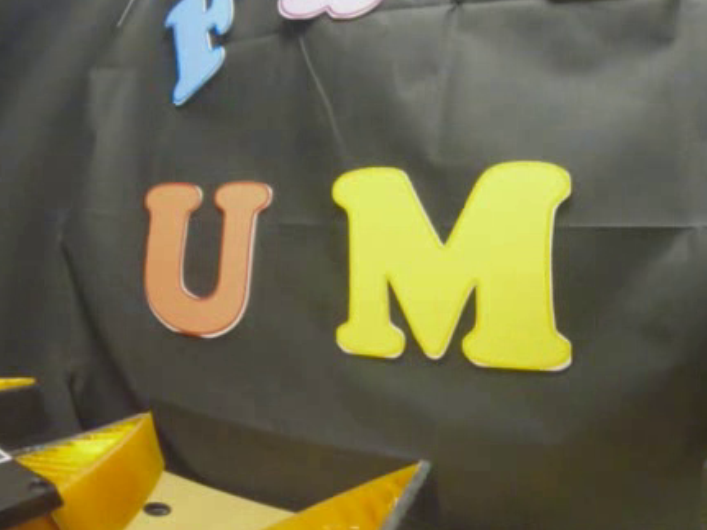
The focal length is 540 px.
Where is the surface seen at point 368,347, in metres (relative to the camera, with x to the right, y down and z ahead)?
(0.017, 0.130, 0.750)

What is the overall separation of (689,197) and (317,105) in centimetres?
58.8

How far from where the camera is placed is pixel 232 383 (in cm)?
85.1

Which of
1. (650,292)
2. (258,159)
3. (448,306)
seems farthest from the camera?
(258,159)

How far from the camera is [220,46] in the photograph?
978mm

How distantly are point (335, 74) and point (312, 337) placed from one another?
18.20 inches

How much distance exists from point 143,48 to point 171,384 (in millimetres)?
840

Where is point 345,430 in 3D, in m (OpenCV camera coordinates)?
(-0.028, 0.272, 0.758)

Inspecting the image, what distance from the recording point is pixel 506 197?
2.198ft

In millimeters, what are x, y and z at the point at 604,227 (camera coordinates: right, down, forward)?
(308, -53, 599)

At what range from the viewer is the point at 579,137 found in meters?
0.635

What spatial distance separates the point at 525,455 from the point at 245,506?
49.9 centimetres

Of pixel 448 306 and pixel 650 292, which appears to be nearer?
pixel 650 292

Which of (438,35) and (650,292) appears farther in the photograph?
(438,35)

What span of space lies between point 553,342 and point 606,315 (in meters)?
0.078

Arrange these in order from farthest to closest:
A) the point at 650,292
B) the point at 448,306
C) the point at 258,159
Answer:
the point at 258,159, the point at 448,306, the point at 650,292

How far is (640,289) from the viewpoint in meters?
0.572

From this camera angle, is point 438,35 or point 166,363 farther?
point 166,363

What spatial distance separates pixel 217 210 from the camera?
2.966 feet

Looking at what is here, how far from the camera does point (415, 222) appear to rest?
0.728m

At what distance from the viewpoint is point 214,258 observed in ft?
2.941

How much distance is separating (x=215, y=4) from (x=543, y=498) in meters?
1.208

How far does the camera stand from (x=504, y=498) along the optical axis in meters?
0.667
